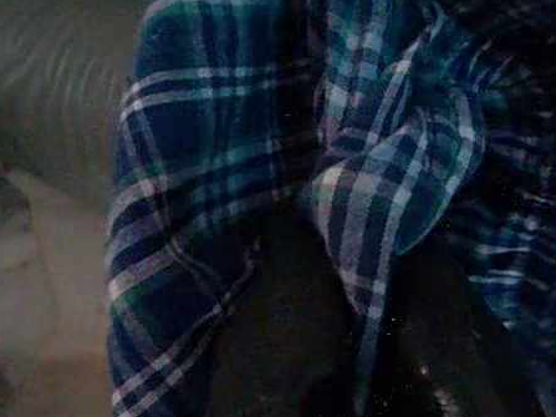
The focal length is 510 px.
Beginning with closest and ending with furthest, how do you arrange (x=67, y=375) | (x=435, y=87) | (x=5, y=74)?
(x=435, y=87), (x=5, y=74), (x=67, y=375)

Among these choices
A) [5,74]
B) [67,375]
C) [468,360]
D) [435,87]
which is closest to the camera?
[468,360]

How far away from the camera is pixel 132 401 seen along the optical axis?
0.086m

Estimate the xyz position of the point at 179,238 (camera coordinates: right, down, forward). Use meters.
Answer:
(-0.017, 0.005, 0.092)

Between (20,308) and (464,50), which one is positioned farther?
(20,308)

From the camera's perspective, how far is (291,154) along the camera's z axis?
0.103 meters

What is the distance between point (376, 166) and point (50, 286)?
0.901 meters

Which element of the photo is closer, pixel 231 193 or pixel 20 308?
pixel 231 193

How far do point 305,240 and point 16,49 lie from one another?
25.05 inches

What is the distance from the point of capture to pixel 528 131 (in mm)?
90

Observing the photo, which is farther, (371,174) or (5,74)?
(5,74)

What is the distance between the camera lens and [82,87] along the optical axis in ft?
1.894

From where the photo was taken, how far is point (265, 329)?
6.1cm

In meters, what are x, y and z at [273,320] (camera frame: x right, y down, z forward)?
(-0.001, 0.013, 0.061)

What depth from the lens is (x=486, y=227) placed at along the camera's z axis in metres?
0.095

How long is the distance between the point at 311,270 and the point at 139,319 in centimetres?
3.7

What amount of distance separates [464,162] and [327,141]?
0.024 m

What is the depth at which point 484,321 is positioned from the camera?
0.060 metres

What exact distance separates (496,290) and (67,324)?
838 mm

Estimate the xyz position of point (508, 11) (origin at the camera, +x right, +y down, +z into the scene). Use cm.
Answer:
(3.8, -3.2, 7.9)

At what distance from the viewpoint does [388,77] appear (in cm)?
8.0

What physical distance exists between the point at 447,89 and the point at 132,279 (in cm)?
6.2

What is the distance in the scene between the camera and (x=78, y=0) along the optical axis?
0.617 metres
